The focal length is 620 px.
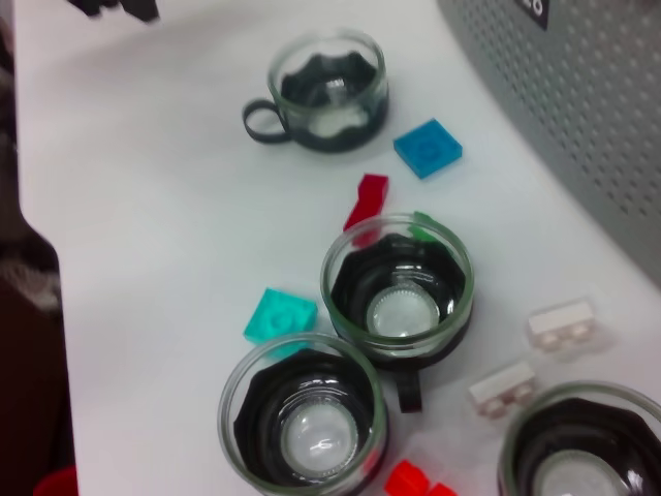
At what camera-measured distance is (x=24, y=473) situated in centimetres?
102.1

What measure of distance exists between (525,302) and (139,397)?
0.219 meters

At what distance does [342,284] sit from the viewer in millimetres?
331

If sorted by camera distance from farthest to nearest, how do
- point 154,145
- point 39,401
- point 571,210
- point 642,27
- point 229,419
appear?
1. point 39,401
2. point 154,145
3. point 571,210
4. point 229,419
5. point 642,27

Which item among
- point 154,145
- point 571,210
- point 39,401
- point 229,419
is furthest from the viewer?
point 39,401

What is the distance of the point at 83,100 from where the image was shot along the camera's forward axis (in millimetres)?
497

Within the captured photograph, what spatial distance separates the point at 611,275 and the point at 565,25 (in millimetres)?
135

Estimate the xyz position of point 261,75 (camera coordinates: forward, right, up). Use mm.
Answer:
(478, -57, 133)

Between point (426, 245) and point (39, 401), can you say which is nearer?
point (426, 245)

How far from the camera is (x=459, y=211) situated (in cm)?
38.2

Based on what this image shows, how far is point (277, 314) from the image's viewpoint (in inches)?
13.88

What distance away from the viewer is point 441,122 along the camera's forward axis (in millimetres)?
423

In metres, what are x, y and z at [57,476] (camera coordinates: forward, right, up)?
(0.790, -0.349, -0.284)

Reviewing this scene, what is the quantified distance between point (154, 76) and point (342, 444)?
1.088 ft

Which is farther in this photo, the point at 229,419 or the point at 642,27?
the point at 229,419

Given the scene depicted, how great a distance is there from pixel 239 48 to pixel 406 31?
0.436 feet

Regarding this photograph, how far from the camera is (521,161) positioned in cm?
39.4

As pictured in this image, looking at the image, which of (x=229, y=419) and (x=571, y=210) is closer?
(x=229, y=419)

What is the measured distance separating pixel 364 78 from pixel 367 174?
0.227 ft

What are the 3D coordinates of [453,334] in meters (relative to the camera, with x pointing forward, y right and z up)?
(0.304, 0.057, -0.041)

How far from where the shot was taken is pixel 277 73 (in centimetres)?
42.4

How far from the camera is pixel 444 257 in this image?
0.330m

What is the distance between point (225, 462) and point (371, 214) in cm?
16.3
